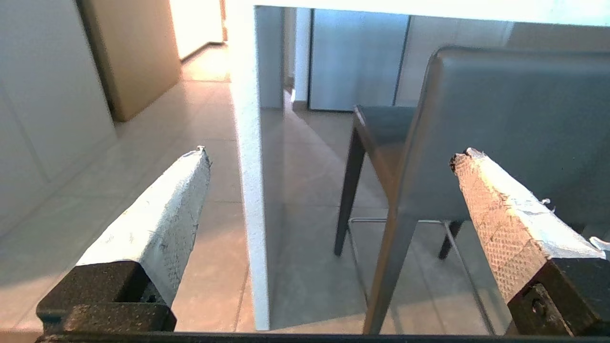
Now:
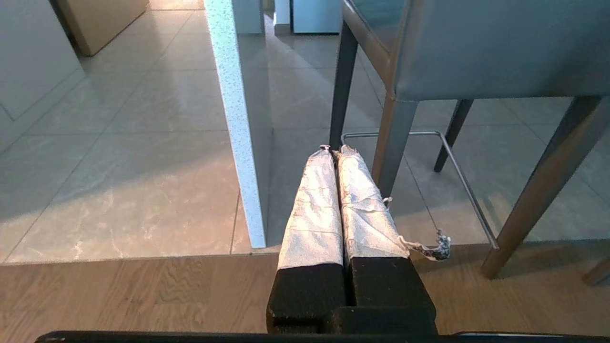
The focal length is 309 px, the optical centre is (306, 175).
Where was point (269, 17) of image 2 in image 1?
[289, 92]
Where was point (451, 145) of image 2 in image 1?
[454, 235]
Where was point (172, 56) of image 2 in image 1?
[197, 126]
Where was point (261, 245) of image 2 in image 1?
[265, 327]
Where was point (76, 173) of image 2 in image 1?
[95, 237]
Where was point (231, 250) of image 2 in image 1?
[235, 331]
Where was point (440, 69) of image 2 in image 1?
[435, 200]
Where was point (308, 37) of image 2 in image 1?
[322, 113]
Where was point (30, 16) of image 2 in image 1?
[81, 92]
